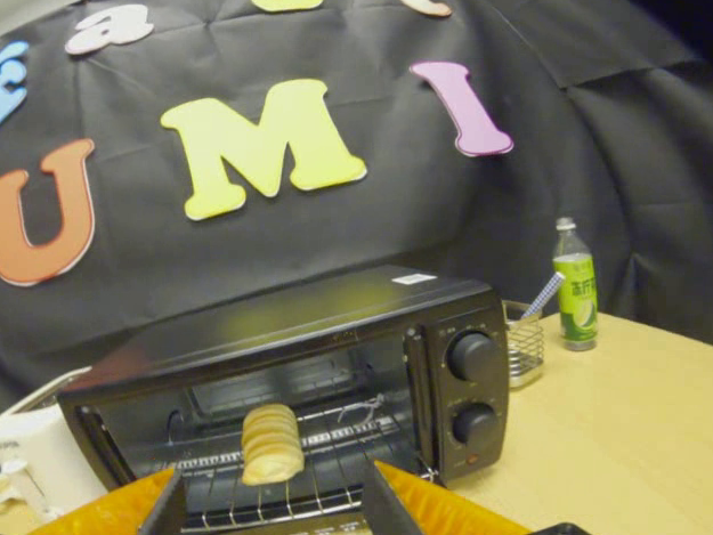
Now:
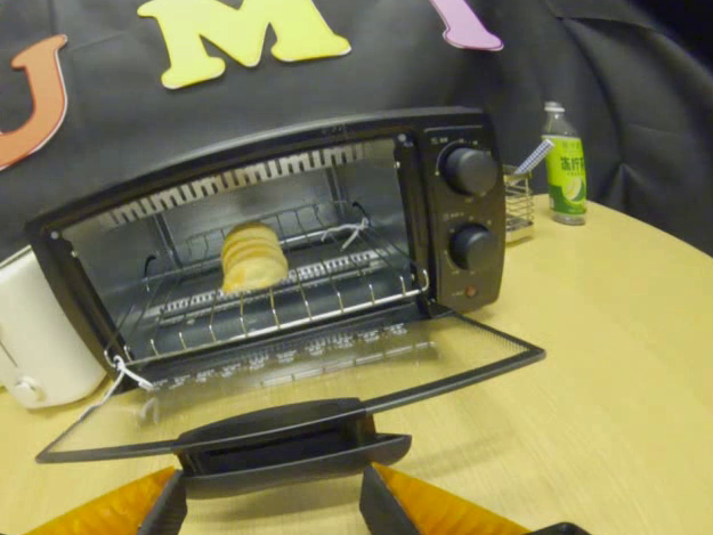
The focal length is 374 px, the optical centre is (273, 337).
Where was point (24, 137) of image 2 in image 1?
[53, 254]
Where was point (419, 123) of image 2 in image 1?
[427, 315]
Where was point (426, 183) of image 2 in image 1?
[432, 374]
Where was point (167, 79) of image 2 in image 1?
[190, 208]
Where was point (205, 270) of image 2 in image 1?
[226, 422]
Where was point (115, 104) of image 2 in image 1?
[141, 229]
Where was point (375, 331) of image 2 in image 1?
hidden
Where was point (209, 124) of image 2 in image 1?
[232, 260]
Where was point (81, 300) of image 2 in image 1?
[111, 467]
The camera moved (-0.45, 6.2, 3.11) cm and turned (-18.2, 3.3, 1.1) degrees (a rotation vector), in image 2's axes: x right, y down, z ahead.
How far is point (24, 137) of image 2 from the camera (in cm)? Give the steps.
In image 1: (53, 254)
Lens distortion: too large to triangulate
Depth by eye ≈ 47.4 cm
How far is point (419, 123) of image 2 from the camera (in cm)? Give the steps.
In image 1: (427, 315)
Lens distortion: too large to triangulate
Depth by eye ≈ 17.7 cm
